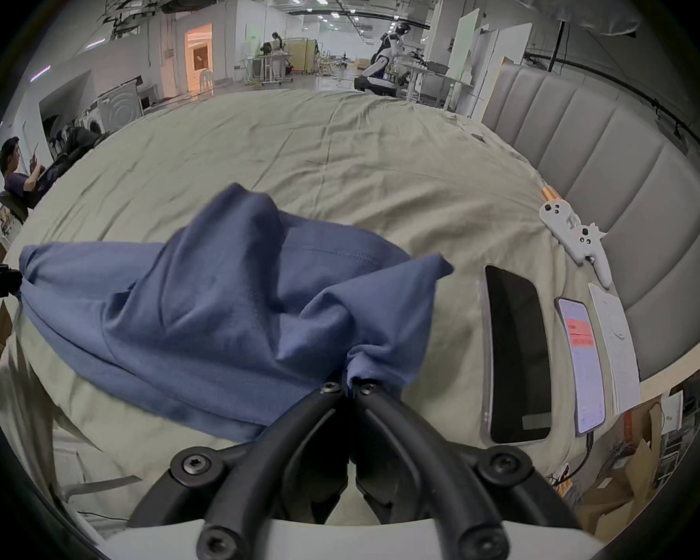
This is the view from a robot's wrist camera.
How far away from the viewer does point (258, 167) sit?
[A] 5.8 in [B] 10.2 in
[B] 10.2 in
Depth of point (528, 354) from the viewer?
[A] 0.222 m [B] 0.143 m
[B] 0.143 m
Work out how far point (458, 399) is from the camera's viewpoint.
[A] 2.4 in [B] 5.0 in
[B] 5.0 in
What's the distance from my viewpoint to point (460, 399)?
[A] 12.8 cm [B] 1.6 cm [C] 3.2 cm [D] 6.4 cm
[A] 12.8 cm
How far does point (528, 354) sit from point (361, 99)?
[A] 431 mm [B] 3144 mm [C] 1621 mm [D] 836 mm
[D] 836 mm
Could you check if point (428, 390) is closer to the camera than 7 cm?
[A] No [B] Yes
[A] No
